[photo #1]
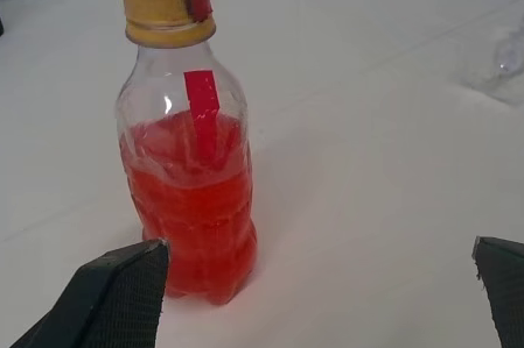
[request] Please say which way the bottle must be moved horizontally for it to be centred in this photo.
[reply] right
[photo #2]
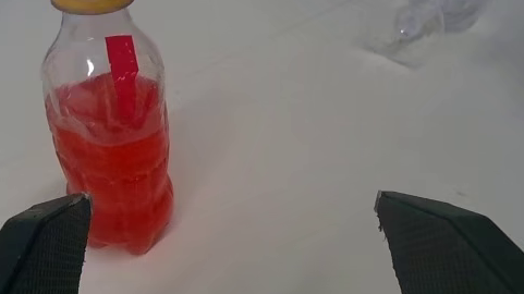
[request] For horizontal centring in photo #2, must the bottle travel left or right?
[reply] right
